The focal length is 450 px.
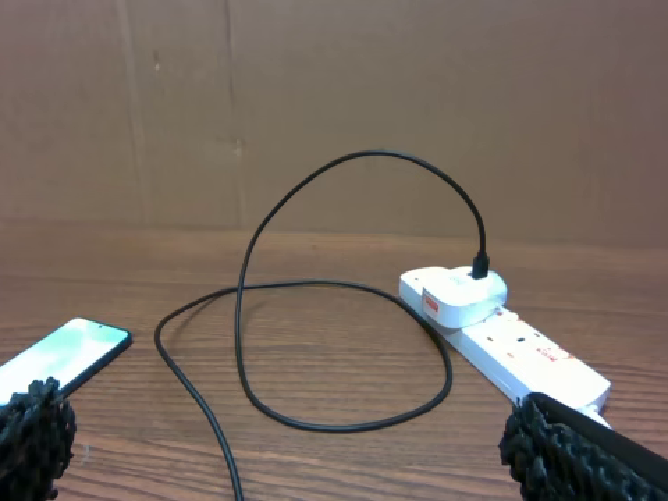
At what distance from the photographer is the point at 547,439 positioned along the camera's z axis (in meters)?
0.09

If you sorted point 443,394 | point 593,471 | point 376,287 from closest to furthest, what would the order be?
1. point 593,471
2. point 443,394
3. point 376,287

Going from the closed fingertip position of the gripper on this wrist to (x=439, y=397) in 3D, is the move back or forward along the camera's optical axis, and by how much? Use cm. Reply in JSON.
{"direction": "forward", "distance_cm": 25.7}

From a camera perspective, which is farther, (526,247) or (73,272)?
(526,247)

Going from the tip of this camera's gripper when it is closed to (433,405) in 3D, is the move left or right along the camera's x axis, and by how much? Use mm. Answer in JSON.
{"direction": "right", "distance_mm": 82}

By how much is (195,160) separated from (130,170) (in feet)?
0.33

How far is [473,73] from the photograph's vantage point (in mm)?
547

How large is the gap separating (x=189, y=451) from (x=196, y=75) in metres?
0.46

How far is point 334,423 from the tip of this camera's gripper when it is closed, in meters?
0.25

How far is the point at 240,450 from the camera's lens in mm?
304

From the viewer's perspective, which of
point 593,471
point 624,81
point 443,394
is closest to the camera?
point 593,471

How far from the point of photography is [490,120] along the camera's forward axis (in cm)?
56.8

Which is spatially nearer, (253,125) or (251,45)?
(251,45)

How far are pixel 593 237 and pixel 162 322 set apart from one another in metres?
0.55

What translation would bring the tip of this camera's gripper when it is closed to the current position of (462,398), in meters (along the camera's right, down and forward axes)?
(0.106, 0.079, 0.260)

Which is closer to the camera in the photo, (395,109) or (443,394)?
(443,394)

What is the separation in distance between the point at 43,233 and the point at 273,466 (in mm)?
533

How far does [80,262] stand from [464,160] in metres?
0.51

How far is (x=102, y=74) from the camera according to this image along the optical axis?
1.879ft

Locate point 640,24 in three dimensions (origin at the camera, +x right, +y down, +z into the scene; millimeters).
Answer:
(334, -248, 516)

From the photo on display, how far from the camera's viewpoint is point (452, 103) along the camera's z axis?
0.56m

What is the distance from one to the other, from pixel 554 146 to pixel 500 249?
14.1cm

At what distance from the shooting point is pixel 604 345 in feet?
1.38

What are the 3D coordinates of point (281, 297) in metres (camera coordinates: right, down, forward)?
(-0.057, 0.050, 0.484)

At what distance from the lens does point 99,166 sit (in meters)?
0.62

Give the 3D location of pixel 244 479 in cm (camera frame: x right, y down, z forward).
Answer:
(-5.8, 14.6, 28.5)

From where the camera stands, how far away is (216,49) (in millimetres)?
553
